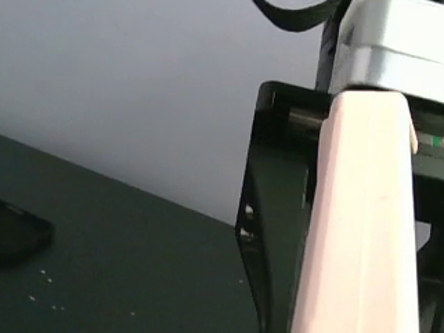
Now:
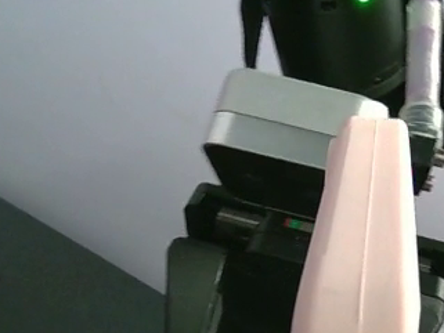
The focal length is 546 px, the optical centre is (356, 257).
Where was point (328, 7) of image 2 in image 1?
moved
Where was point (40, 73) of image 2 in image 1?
[47, 19]
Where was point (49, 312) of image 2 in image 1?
[106, 253]
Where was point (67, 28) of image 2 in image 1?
out of view
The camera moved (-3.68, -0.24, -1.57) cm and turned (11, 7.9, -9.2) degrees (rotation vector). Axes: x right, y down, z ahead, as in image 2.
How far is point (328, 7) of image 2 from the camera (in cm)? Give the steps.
In image 1: it moved, so can't triangulate
Depth by eye: about 18.8 cm
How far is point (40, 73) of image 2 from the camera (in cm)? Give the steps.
In image 1: (47, 19)
Lens distortion: too large to triangulate
Depth by eye: about 69.2 cm
